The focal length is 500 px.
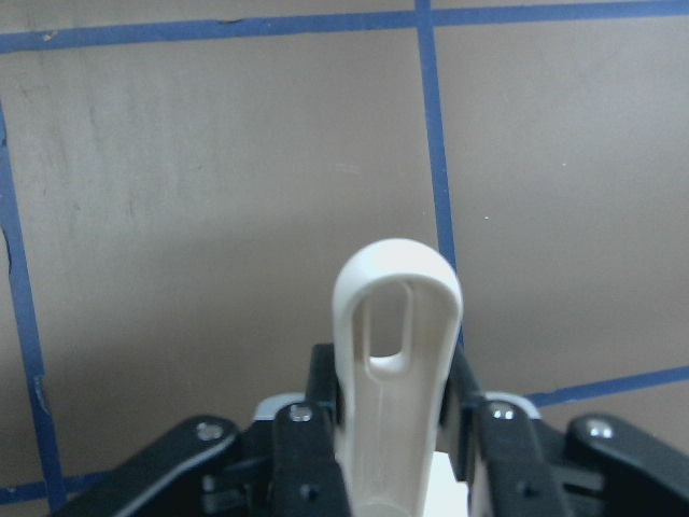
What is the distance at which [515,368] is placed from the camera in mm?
299

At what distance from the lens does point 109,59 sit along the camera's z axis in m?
0.265

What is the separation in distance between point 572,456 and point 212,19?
26.9 cm

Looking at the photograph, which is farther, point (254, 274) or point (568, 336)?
point (568, 336)

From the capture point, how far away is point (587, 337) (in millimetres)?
306

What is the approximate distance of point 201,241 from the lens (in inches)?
10.78

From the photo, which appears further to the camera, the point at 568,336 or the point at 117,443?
the point at 568,336

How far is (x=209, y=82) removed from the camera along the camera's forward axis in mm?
272

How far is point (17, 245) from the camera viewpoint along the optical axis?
0.262 metres

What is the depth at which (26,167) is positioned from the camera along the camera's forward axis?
0.261 metres

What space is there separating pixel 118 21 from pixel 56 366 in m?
0.188

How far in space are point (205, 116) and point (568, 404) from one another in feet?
0.897

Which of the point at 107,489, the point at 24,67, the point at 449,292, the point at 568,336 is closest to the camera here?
the point at 107,489

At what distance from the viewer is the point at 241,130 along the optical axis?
0.276 meters

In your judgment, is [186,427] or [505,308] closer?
[186,427]

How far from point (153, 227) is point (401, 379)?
0.583 ft

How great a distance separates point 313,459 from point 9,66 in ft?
0.905

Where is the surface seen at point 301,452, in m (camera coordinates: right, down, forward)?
(-0.009, 0.037, 0.093)

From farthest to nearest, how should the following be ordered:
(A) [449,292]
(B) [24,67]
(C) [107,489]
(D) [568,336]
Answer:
(D) [568,336], (B) [24,67], (A) [449,292], (C) [107,489]

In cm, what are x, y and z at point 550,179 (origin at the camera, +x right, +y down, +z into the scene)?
(12.2, -4.7, 30.2)

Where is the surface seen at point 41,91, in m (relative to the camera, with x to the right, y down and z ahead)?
(-0.162, -0.087, 0.261)

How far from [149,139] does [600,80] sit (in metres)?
0.269

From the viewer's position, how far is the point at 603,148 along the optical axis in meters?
0.307
